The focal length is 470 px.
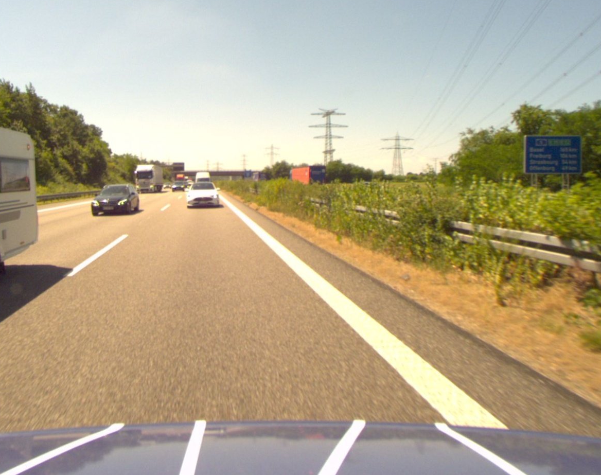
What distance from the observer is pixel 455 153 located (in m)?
57.6

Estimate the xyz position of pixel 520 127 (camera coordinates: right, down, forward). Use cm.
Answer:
(1987, -1072, 4917)

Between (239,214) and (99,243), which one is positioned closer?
(99,243)

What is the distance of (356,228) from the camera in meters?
12.0

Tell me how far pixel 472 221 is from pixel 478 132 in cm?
5355

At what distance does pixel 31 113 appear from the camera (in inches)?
2025

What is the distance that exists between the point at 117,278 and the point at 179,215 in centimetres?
1346

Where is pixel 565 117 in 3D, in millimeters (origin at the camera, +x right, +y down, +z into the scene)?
(18936, -9222, 39414)

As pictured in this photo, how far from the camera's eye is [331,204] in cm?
1516

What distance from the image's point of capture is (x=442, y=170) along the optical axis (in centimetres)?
5792

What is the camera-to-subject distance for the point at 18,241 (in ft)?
24.0

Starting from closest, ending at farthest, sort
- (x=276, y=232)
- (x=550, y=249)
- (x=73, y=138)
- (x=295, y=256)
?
(x=550, y=249), (x=295, y=256), (x=276, y=232), (x=73, y=138)

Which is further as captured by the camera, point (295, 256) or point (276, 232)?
point (276, 232)

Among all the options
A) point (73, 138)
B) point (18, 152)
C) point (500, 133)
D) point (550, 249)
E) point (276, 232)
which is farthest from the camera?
point (73, 138)

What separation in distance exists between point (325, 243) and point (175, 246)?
12.1 ft

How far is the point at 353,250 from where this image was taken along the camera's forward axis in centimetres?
1075

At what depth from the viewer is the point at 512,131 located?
179ft

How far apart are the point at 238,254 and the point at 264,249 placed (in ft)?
2.97

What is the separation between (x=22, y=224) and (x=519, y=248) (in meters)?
7.61

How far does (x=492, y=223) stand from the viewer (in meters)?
7.37

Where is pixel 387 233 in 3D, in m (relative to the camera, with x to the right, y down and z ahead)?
(1.50, -0.10, 9.66)

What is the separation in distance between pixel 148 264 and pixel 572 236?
675 cm
